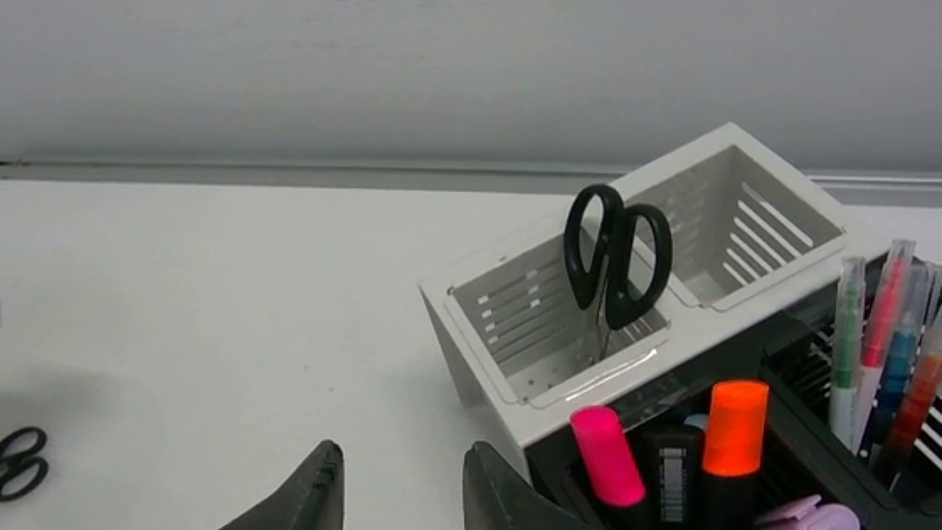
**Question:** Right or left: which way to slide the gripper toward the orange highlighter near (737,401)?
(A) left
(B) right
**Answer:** B

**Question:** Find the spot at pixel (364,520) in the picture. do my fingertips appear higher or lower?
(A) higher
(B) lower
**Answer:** A

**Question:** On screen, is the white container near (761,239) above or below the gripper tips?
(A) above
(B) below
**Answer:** A

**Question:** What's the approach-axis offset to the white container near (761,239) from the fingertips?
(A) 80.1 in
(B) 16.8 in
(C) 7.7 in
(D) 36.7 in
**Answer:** C

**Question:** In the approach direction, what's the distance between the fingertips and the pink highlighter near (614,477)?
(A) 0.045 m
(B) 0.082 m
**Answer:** A

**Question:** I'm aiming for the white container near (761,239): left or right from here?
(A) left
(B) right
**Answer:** B

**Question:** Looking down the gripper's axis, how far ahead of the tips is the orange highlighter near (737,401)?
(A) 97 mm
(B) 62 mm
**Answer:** B

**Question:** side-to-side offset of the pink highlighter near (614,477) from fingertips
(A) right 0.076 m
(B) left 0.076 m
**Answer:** A

